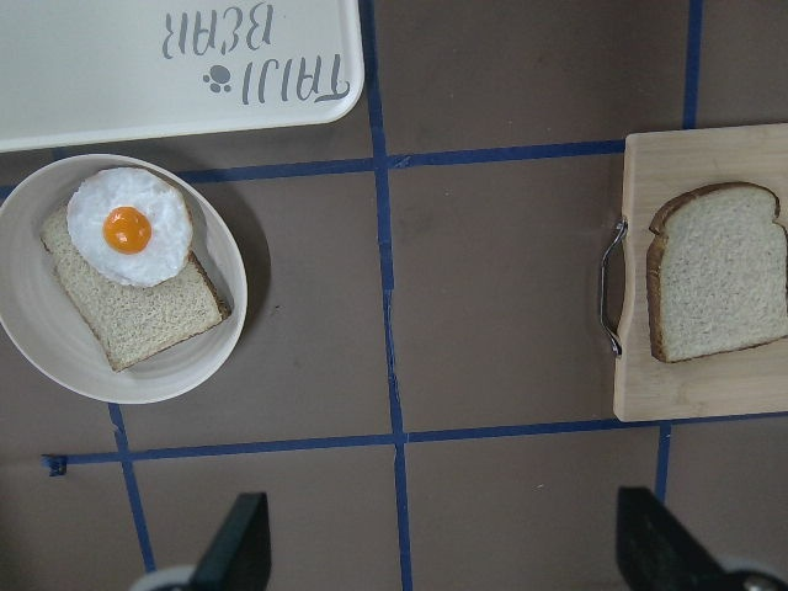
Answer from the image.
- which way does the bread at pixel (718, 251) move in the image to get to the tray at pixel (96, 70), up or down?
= up
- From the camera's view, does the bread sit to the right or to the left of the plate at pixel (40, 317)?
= right
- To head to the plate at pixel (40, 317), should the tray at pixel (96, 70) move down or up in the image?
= down
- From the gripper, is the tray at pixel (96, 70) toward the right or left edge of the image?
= left
